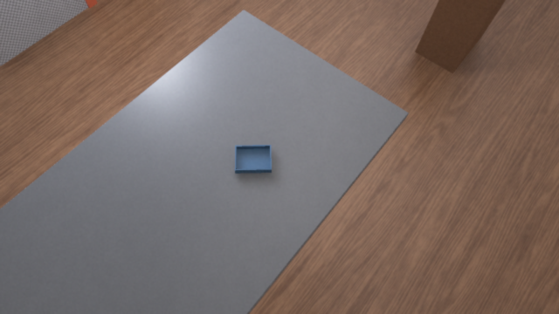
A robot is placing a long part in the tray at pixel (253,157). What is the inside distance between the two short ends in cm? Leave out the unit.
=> 8
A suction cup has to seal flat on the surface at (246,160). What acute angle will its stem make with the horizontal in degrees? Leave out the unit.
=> 90
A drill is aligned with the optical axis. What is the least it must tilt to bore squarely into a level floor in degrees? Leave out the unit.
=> 27
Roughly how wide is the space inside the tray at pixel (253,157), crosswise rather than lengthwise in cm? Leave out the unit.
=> 6
